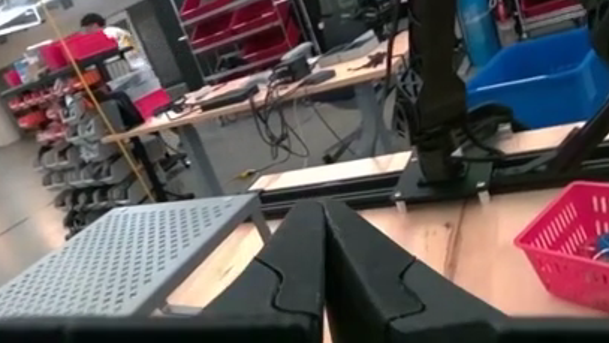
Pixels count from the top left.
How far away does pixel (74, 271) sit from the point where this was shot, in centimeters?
Around 45.4 centimeters.
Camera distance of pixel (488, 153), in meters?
0.669 meters.
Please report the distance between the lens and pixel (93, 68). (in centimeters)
Its depth is about 277.1 centimeters.
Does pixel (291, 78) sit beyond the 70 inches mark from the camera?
Yep
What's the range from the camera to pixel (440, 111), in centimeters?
It's 59.5 centimeters away.
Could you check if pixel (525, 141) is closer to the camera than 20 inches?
Nope
